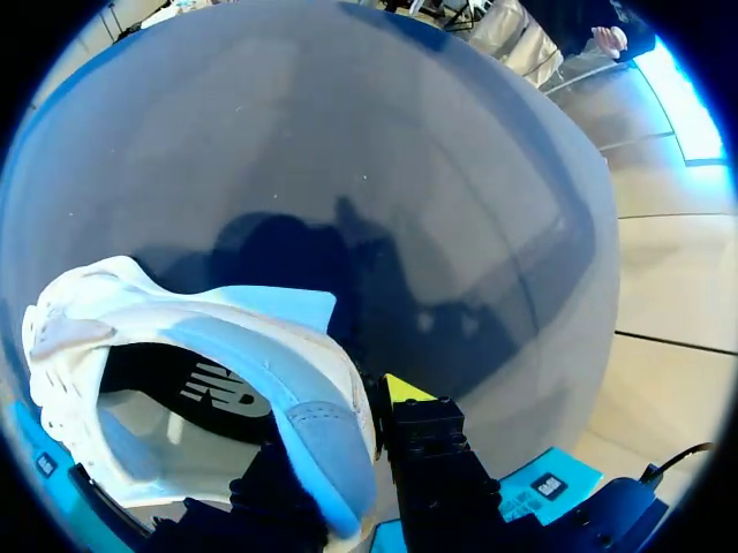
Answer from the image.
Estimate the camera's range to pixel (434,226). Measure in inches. Roughly 7.1 in from the viewpoint.
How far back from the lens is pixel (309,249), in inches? Close to 6.1 in.
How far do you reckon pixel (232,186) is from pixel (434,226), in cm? Approximately 15.1 cm.
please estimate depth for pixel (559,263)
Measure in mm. I'd say 235 mm.
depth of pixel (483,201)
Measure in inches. It's 7.7 in away.
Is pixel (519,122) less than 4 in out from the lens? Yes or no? no
